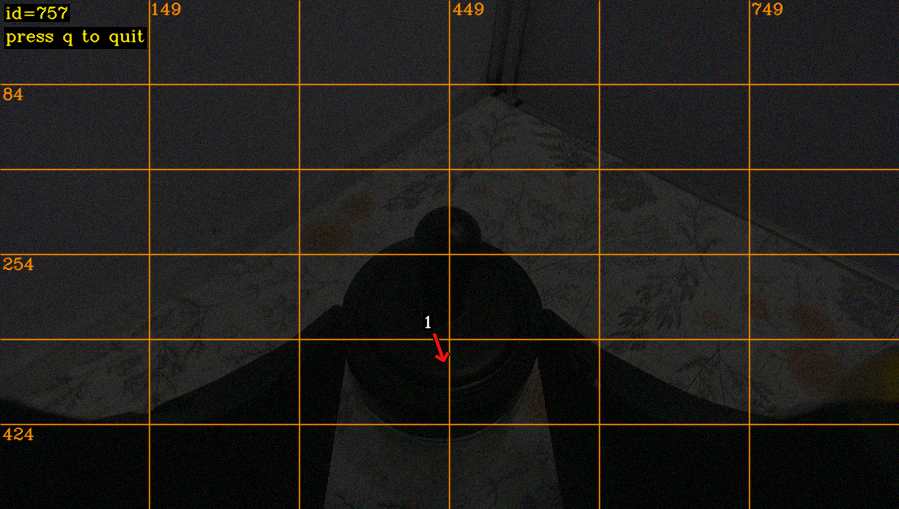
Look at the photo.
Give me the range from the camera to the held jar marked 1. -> about 12.4 centimetres
